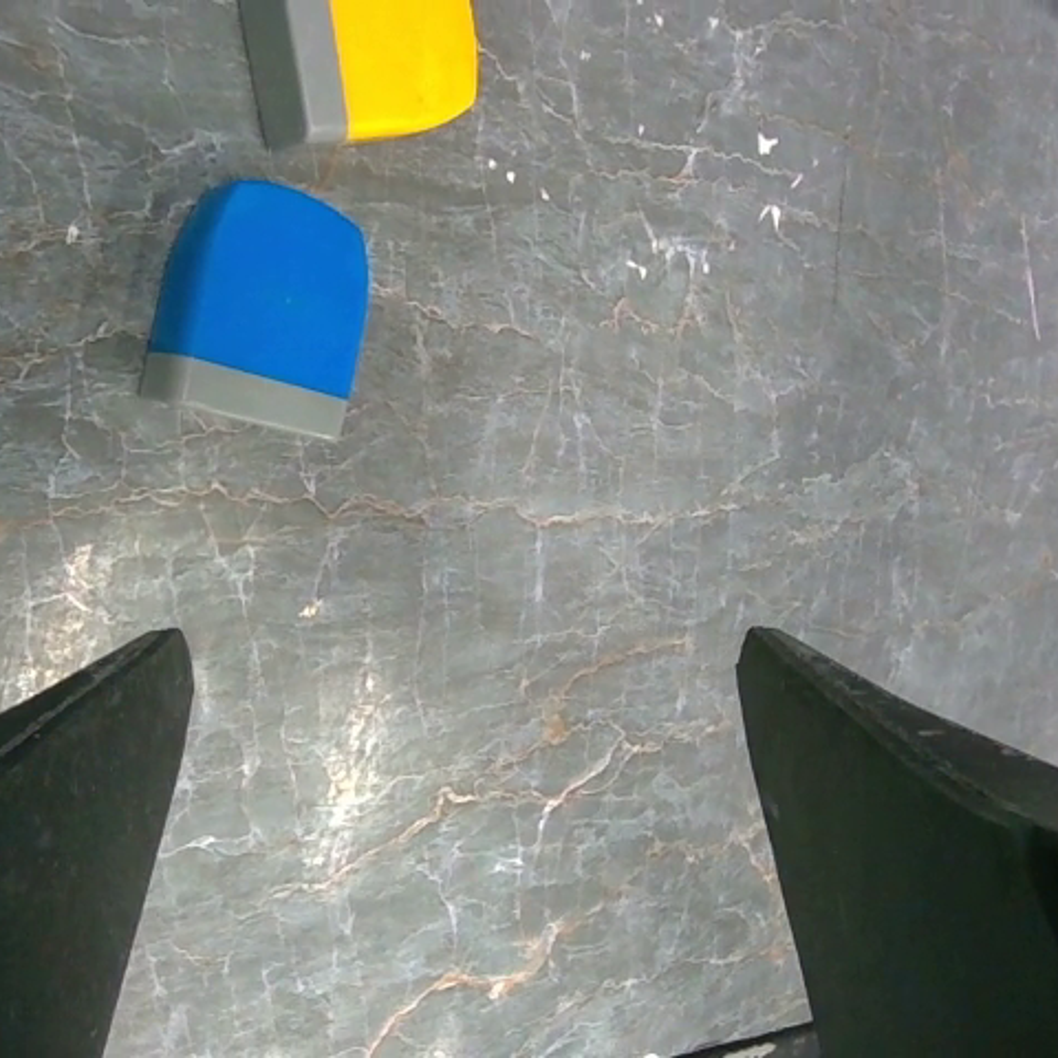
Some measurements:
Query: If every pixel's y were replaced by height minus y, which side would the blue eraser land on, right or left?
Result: left
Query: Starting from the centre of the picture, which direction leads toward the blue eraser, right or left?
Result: left
